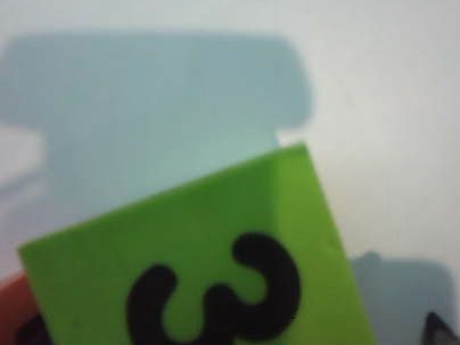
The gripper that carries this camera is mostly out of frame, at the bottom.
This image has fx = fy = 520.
Describe the move, relative to the hand, that would put the fingertips at the green block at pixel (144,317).
Answer:
left by 1.6 centimetres, up by 1.2 centimetres and back by 0.7 centimetres
